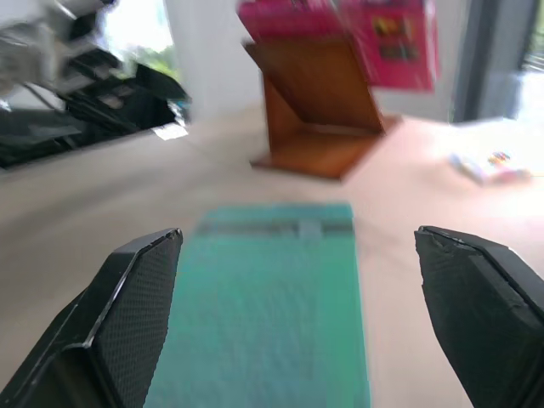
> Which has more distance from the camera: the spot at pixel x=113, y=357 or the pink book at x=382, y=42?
Farther: the pink book at x=382, y=42
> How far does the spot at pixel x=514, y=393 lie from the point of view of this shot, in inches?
Close to 2.4 in.
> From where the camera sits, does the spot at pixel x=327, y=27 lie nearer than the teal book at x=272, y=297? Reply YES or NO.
NO
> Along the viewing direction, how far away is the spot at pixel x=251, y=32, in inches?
It's 16.4 in away.
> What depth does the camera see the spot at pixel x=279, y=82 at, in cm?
It's 49.8 cm away.
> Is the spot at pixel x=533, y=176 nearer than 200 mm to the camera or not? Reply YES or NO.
NO
